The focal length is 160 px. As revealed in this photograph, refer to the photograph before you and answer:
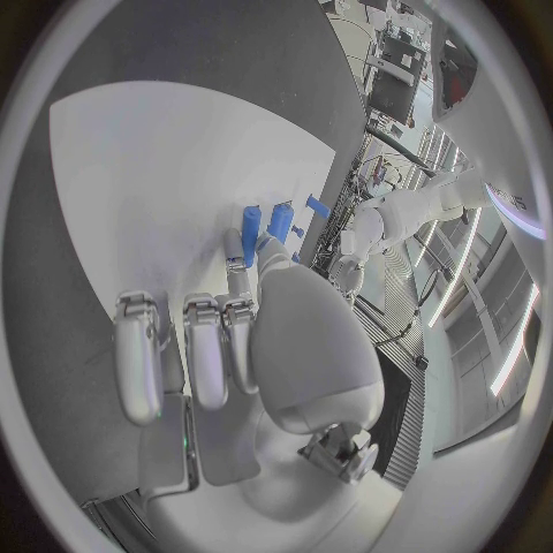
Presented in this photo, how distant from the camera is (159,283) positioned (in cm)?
10.0

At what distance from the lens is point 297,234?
0.845ft

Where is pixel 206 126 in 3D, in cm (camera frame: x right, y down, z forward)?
(-3.9, -7.3, 7.3)

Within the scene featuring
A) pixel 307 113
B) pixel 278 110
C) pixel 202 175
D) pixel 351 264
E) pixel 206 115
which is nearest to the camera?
pixel 206 115

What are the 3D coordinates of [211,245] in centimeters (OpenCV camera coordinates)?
(-5.3, -2.1, 13.0)

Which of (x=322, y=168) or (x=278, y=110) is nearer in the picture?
(x=278, y=110)

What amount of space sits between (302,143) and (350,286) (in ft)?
1.029

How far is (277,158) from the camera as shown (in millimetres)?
145

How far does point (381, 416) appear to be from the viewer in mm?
873

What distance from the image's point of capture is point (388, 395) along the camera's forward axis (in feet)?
3.110

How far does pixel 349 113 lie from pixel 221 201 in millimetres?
356

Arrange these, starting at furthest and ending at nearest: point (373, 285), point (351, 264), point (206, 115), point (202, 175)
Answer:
1. point (373, 285)
2. point (351, 264)
3. point (202, 175)
4. point (206, 115)

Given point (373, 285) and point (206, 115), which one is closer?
point (206, 115)

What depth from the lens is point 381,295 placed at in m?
0.745

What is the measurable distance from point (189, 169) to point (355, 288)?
1.341 ft

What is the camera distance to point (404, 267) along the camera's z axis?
7.830 feet

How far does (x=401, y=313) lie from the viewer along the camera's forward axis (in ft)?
5.433

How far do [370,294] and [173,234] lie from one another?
884 mm

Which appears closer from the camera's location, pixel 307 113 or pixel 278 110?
pixel 278 110

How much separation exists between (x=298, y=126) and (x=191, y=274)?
0.567 ft

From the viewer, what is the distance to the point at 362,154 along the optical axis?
55.9 centimetres

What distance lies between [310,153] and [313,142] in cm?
1.5

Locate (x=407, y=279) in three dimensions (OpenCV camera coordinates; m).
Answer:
(2.502, 0.050, 2.215)
